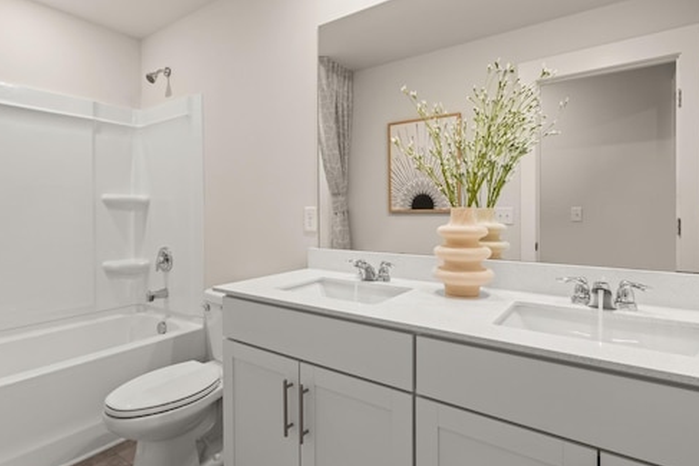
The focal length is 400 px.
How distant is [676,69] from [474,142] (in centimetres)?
57

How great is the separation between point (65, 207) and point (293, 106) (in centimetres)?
160

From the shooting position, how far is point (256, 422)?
53.6 inches

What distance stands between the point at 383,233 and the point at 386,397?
0.79m

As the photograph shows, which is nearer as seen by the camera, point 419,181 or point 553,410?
point 553,410

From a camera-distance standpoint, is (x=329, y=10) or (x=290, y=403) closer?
(x=290, y=403)

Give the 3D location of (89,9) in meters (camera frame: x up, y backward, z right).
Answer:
(1.37, -2.31, -1.59)

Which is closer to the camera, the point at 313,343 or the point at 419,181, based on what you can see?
the point at 313,343

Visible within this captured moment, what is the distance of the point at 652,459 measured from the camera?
0.79 m

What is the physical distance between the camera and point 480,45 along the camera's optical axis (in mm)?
1466

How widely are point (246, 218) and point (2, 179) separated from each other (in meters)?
1.38

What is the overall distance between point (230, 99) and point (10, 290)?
163 centimetres

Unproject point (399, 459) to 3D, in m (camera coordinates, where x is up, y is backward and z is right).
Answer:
(-0.58, -1.07, 0.12)

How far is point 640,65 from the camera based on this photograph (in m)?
1.23

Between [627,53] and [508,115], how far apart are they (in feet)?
1.19

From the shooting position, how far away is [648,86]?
123 centimetres

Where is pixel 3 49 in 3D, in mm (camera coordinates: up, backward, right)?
(1031, -2098, -1943)

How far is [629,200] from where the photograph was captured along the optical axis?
128 centimetres

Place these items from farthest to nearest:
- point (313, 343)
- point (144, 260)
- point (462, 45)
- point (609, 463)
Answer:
1. point (144, 260)
2. point (462, 45)
3. point (313, 343)
4. point (609, 463)

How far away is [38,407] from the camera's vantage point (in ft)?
5.65

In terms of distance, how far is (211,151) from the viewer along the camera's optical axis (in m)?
2.35

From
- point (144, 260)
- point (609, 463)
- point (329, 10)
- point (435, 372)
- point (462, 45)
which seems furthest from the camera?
point (144, 260)

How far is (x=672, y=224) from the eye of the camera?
1.25 m
